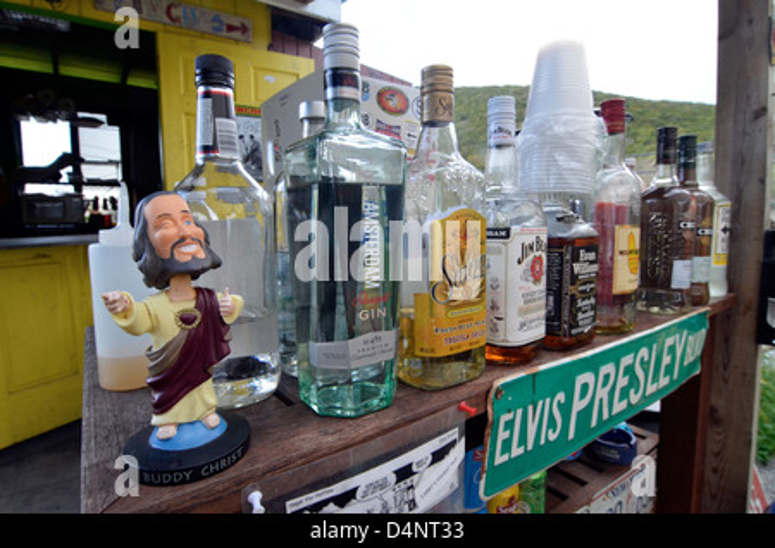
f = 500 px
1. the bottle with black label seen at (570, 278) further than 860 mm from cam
no
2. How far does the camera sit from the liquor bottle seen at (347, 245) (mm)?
369 mm
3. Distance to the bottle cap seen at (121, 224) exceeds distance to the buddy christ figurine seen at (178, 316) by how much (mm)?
111 mm
